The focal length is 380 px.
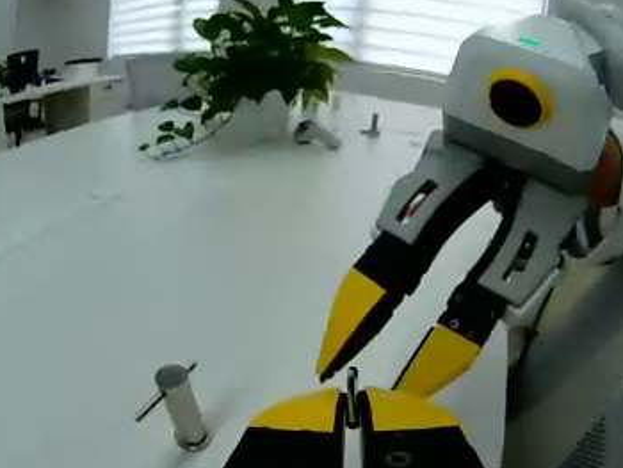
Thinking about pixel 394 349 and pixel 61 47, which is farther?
pixel 61 47

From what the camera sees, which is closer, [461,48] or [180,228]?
[461,48]

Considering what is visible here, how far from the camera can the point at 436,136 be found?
7.00 inches

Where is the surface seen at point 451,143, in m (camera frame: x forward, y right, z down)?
(0.172, 0.068, -0.045)

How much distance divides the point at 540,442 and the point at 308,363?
0.202 m

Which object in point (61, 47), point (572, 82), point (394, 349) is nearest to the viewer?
point (572, 82)

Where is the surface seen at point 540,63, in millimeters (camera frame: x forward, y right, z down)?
(105, 79, -61)

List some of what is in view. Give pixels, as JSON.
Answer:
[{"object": "white counter", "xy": [18, 306]}, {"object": "thin cotter pin", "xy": [351, 381]}]

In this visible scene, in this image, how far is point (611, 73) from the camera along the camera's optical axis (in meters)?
0.101

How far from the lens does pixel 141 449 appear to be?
0.203 metres

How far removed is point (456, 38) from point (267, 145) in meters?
1.828

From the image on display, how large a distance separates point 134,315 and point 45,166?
1.908ft

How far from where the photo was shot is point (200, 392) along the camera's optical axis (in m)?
0.254

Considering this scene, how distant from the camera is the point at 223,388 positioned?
260mm

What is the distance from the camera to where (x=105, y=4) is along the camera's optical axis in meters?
3.308

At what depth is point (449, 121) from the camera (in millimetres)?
160

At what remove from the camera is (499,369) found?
282 mm

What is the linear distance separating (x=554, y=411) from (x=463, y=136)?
0.234m
